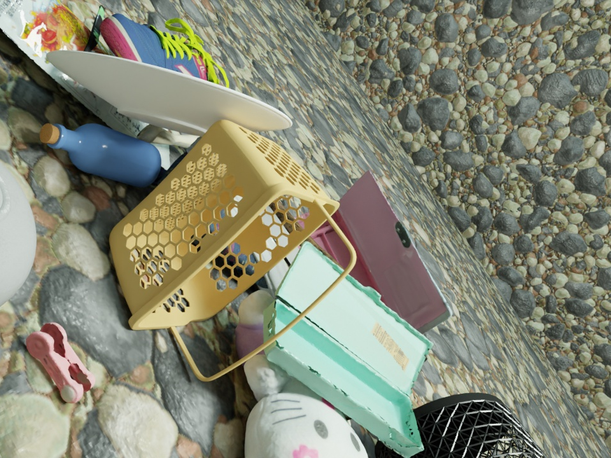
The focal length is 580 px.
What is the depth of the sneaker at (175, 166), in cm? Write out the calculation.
Opposite edges: (190, 145), (251, 292)
Physical span parallel to the image plane ≈ 18.1 cm
Apparent span = √((251 − 190)² + (292 − 145)²) = 159 px
Distance = focal length × physical span / apparent span = 580 × 18.1 / 159 = 66.0 cm
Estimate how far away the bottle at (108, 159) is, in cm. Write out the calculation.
Opposite edges: (40, 133), (161, 168)
Physical span parallel to the image plane ≈ 12.3 cm
Apparent span = √((161 − 40)² + (168 − 133)²) = 126 px
Distance = focal length × physical span / apparent span = 580 × 12.3 / 126 = 56.6 cm
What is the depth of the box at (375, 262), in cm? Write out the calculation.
Opposite edges: (340, 201), (451, 313)
Physical span parallel to the image plane ≈ 21.9 cm
Apparent span = √((451 − 340)² + (313 − 201)²) = 158 px
Distance = focal length × physical span / apparent span = 580 × 21.9 / 158 = 80.4 cm
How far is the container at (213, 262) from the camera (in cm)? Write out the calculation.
Opposite edges: (293, 158), (130, 328)
Physical span parallel to the image plane ≈ 20.7 cm
Apparent span = √((293 − 130)² + (328 − 158)²) = 236 px
Distance = focal length × physical span / apparent span = 580 × 20.7 / 236 = 50.9 cm
